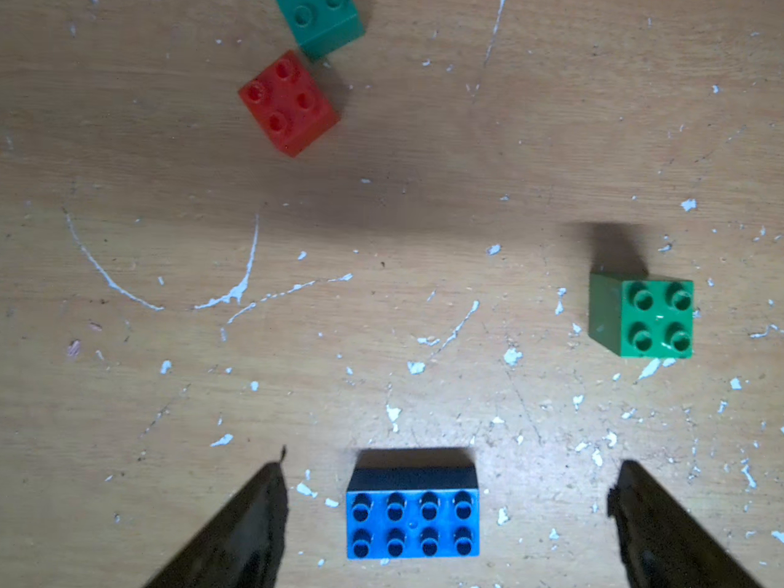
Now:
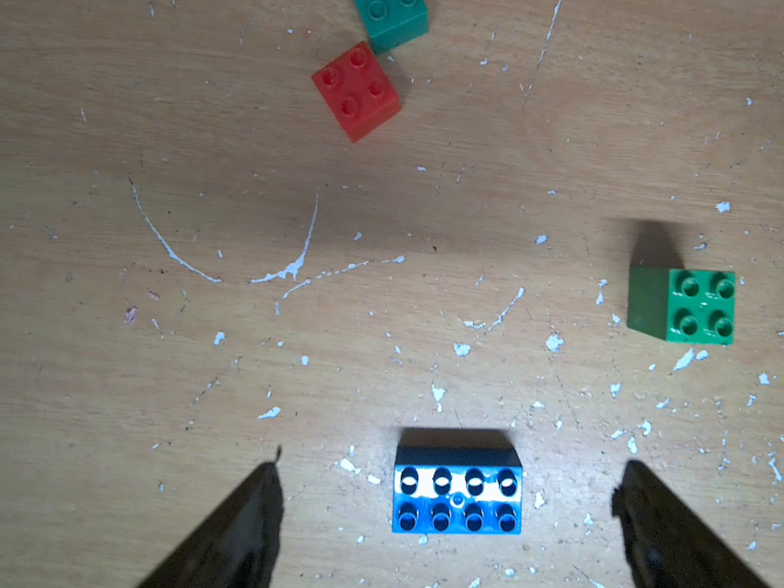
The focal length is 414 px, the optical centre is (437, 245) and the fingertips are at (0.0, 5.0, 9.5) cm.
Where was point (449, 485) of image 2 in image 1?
[402, 510]
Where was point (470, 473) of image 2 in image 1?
[425, 496]
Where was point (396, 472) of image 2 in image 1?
[349, 498]
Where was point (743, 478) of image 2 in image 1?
[715, 486]
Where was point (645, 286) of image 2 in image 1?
[606, 293]
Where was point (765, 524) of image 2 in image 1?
[738, 532]
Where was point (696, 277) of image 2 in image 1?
[650, 288]
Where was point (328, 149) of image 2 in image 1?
[266, 166]
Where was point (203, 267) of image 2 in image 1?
[145, 295]
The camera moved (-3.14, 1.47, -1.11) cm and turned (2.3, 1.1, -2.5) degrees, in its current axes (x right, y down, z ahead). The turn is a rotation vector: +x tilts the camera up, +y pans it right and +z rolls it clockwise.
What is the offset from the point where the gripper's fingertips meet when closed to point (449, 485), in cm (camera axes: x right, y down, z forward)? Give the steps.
Match in image 1: (402, 510)
Lens distortion: small
Corrected for the turn = (402, 510) rotated by (-2.3, -1.1, 2.5) degrees = (381, 533)
Shift in x = 381 - 449 = -68 px
Pixels from centre = 381 - 437 = -56 px
Depth = (focal length * move right - pixels from centre * move ahead) / shift = (414 * (-3.14) - (-56) * (-1.11)) / (-68) = (-1299.96 - 62.16) / (-68) = -1362.12 / (-68) = 20.0 cm
Right of the camera ≈ 0.6 cm
Down from the camera ≈ 10.9 cm
From the fingertips = (right, down, depth) - fingertips = (0.6, 10.9, 20.0) - (0.0, 5.0, 9.5) = (0.6, 5.9, 10.5) cm
Between the fingers? no
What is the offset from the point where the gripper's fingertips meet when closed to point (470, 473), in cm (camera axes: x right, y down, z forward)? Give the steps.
Match in image 1: (425, 496)
Lens distortion: small
Corrected for the turn = (425, 496) rotated by (-2.3, -1.1, 2.5) degrees = (405, 519)
Shift in x = 405 - 470 = -65 px
Pixels from centre = 405 - 437 = -32 px
Depth = (focal length * move right - pixels from centre * move ahead) / shift = (414 * (-3.14) - (-32) * (-1.11)) / (-65) = (-1299.96 - 35.52) / (-65) = -1335.48 / (-65) = 20.5 cm
Right of the camera ≈ 1.7 cm
Down from the camera ≈ 10.5 cm
From the fingertips = (right, down, depth) - fingertips = (1.7, 10.5, 20.5) - (0.0, 5.0, 9.5) = (1.7, 5.5, 11.0) cm
Between the fingers? no
